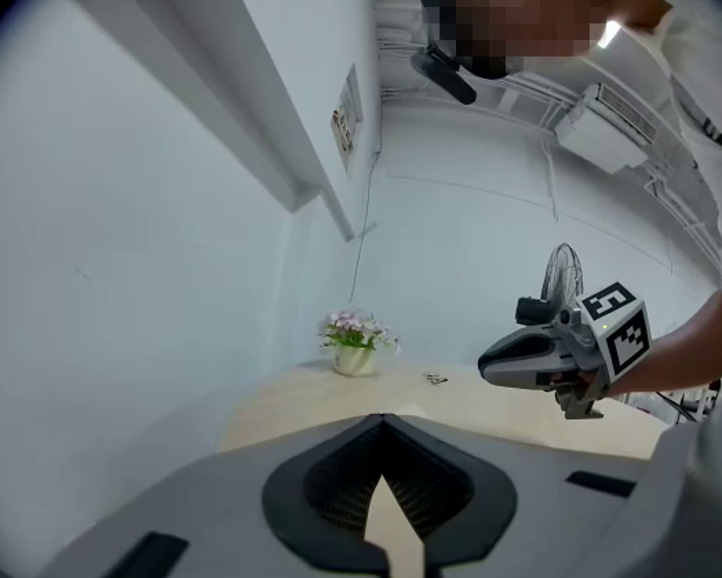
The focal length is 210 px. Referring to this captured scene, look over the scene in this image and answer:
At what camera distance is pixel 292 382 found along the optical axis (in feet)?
1.40

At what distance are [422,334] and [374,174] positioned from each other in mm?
1374

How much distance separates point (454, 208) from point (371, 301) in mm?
1011

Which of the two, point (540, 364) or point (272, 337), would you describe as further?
point (272, 337)

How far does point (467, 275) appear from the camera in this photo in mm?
1470

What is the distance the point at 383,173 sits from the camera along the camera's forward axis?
1661 millimetres

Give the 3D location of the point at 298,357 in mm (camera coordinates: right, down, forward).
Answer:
(-297, 317, 922)

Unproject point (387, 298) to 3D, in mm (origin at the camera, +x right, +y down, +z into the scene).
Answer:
(200, 71, 1534)

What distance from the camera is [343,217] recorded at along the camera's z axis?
1.24 meters

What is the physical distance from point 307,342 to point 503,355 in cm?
93.4

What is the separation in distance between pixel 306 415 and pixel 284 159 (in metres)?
0.89

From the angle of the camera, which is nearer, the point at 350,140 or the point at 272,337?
the point at 272,337

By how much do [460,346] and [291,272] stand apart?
4.198 ft

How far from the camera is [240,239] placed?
2.076ft

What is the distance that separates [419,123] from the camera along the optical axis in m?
1.69

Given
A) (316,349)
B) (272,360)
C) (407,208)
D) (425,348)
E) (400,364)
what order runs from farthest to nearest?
1. (407,208)
2. (425,348)
3. (316,349)
4. (272,360)
5. (400,364)

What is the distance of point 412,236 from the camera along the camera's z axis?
1568mm

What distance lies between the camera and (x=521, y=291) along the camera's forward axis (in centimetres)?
138.9

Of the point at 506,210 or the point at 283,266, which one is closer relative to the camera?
the point at 283,266

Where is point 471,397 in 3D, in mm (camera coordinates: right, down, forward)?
(251, 247, 393)

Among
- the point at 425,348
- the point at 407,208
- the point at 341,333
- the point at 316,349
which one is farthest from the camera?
the point at 407,208

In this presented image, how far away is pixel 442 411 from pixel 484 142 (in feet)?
7.55

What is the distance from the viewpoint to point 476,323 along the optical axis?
141.6 centimetres
